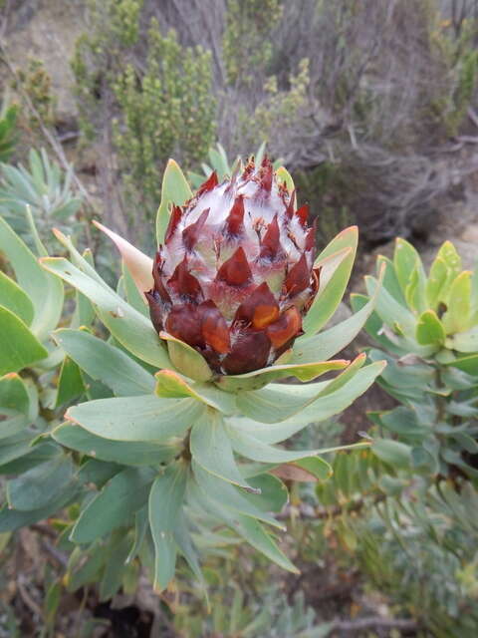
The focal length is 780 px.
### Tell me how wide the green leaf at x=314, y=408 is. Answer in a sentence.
I'd say 19 mm.

